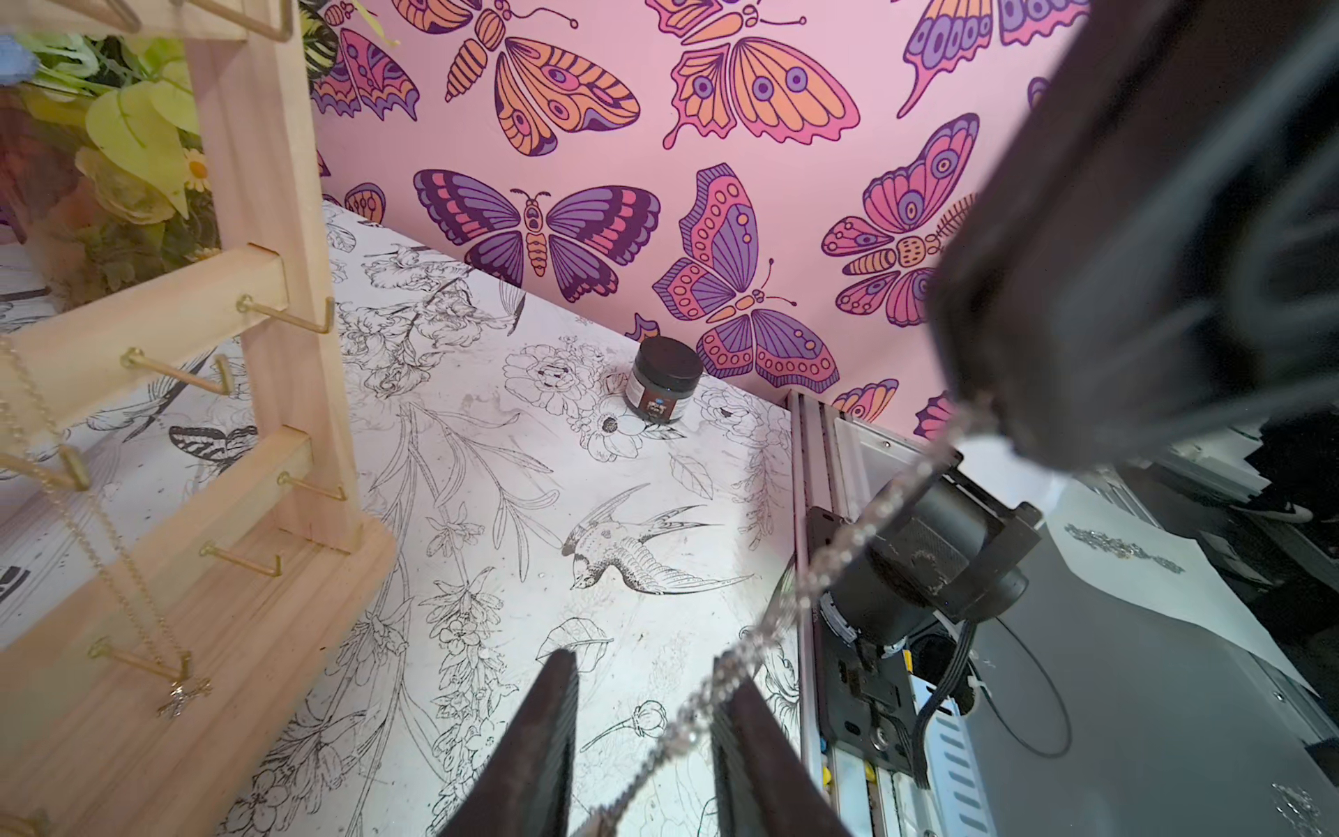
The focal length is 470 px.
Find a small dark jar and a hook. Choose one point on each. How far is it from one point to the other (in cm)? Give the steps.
Small dark jar: pixel (667, 367), depth ≈ 46.7 cm
Hook: pixel (132, 358), depth ≈ 14.0 cm
Offset in the image plane ≈ 17.4 cm
Depth offset = 46.7 − 14.0 = 32.7 cm
Distance = √(offset in the image plane² + depth offset²) = √(17.4² + 32.7²) = 37.0 cm
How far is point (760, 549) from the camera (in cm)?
40.9
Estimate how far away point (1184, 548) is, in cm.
65.0
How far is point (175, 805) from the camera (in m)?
0.188
